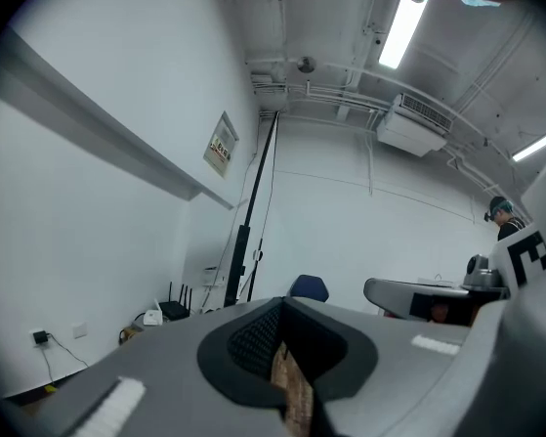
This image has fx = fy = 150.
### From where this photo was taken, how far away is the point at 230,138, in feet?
about 5.1 feet

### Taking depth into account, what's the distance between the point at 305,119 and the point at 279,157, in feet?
about 2.7 feet

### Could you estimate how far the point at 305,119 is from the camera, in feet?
about 7.1 feet

